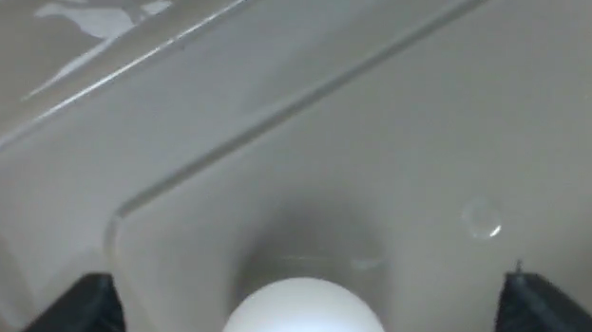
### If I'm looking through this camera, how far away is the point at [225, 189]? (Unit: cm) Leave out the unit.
21.9

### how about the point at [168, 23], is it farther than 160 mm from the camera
Yes.

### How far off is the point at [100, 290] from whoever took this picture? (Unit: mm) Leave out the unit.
108

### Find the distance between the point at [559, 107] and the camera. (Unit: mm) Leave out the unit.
226

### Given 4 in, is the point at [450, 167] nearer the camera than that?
No.

